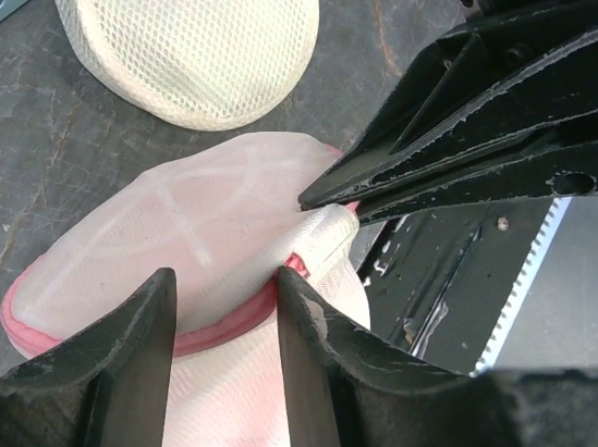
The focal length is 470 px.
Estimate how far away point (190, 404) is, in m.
0.167
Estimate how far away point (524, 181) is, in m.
0.131
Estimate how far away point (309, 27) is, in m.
0.325
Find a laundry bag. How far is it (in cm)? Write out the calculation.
Pixel: (193, 28)
Endpoints: (71, 44), (314, 44)
Span in pixels = 314 − 71 = 243 px
True span ≈ 16.3 cm
Distance = focal length × true span ÷ span in pixels = 470 × 16.3 ÷ 243 = 31.5 cm
